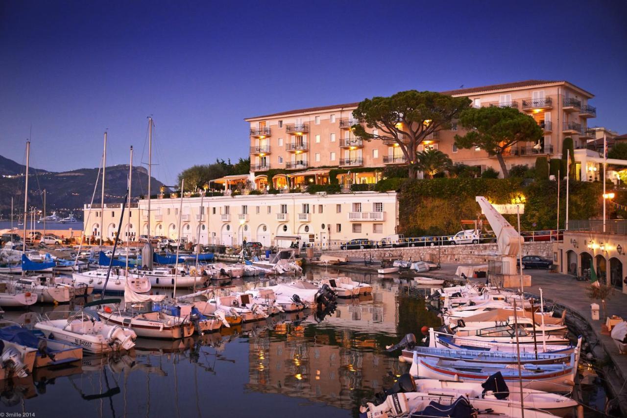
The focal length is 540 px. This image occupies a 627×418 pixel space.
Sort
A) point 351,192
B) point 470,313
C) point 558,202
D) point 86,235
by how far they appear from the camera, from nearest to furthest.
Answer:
point 470,313
point 558,202
point 351,192
point 86,235

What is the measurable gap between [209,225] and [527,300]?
47.4 meters

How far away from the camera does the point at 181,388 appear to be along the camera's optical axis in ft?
55.9

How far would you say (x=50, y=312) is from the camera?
24.8 meters

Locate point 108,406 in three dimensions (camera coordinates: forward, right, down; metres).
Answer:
(15.54, -5.85, 5.66)

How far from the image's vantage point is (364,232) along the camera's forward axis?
185 ft

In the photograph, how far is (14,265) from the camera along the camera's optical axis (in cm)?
4353

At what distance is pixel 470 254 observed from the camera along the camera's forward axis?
153 ft

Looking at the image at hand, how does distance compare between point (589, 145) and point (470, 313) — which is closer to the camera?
point (470, 313)

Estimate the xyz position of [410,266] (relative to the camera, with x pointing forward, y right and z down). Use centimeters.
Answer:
(4541, 807, 476)

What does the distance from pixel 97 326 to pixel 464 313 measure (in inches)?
597

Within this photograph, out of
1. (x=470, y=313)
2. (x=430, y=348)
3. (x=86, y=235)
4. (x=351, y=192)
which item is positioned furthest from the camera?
(x=86, y=235)

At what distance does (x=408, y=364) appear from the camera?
1850 cm

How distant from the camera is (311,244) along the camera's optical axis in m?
56.7

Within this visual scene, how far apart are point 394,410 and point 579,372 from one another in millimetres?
7803

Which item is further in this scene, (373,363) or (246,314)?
(246,314)

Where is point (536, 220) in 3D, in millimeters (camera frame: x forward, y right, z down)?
(49375, 20245, 1000)

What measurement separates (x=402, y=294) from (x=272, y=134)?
136ft

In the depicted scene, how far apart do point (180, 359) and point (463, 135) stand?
45506mm

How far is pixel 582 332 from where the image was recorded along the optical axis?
21.2m

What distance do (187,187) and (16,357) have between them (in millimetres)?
60867

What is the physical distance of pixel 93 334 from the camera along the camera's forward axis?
2016 cm
